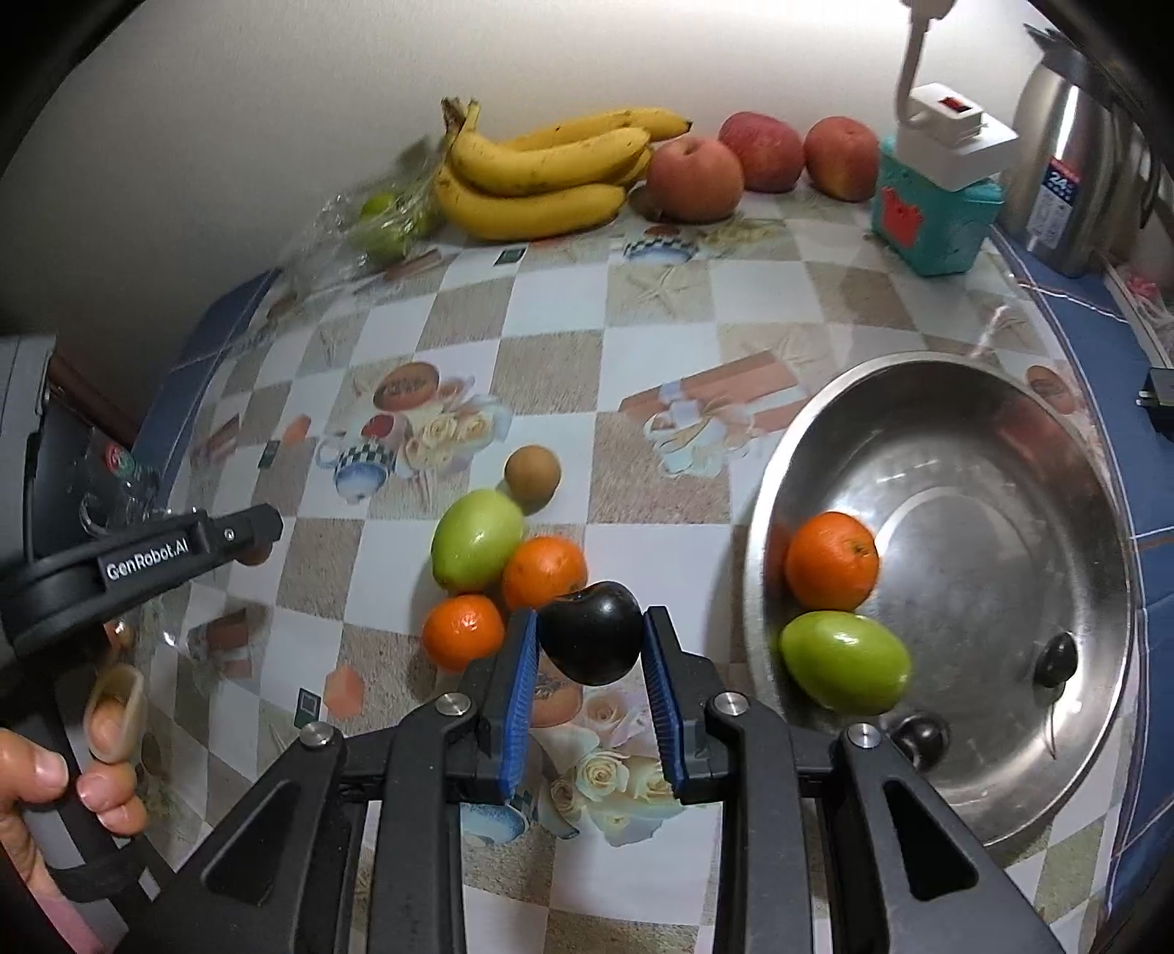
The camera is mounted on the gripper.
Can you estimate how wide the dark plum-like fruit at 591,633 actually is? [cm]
2.8
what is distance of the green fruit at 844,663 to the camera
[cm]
13.3
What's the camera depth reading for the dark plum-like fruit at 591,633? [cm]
11.3
